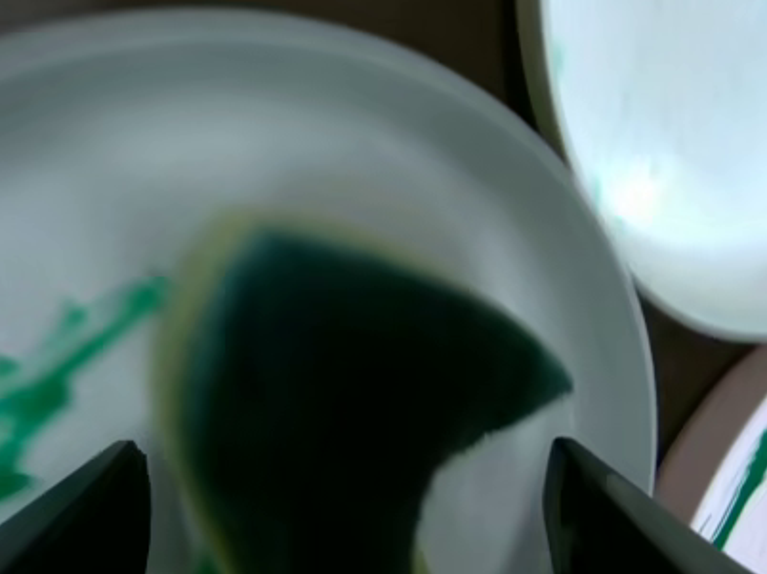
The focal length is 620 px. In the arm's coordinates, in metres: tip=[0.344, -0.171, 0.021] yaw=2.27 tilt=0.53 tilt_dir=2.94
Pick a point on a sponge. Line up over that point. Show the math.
Sponge: pixel (344, 369)
Spot straight below the gripper: (276, 402)
Error right in the picture ≈ 0.014 m
Error up in the picture ≈ 0.005 m
Picture right, in the arm's axes = (cos(yaw), sin(yaw)) = (cos(2.27), sin(2.27)) = (-0.644, 0.765)
Picture up, in the arm's axes = (-sin(yaw), cos(yaw)) = (-0.765, -0.644)
Move = error right × picture right + error up × picture up = 0.014 × (-0.644, 0.765) + 0.005 × (-0.765, -0.644) = (-0.013, 0.007) m
Target = tip + move = (0.344, -0.171) + (-0.013, 0.007) = (0.331, -0.164) m
Distance to move = √((-0.013)² + 0.007²) = 0.015 m
Lined up to begin with (within 0.02 m)? 0.015 < 0.02, so yes
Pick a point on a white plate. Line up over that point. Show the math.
White plate: pixel (6, 184)
Spot straight below the gripper: (276, 402)
Error right in the picture ≈ -0.046 m
Error up in the picture ≈ 0.044 m
Picture right, in the arm's axes = (cos(yaw), sin(yaw)) = (cos(2.27), sin(2.27)) = (-0.644, 0.765)
Picture up, in the arm's axes = (-sin(yaw), cos(yaw)) = (-0.765, -0.644)
Move = error right × picture right + error up × picture up = -0.046 × (-0.644, 0.765) + 0.044 × (-0.765, -0.644) = (-0.004, -0.064) m
Target = tip + move = (0.344, -0.171) + (-0.004, -0.064) = (0.340, -0.235) m
Distance to move = √((-0.004)² + (-0.064)²) = 0.064 m
Lined up to begin with (within 0.02 m)? 0.064 ≥ 0.02, so no
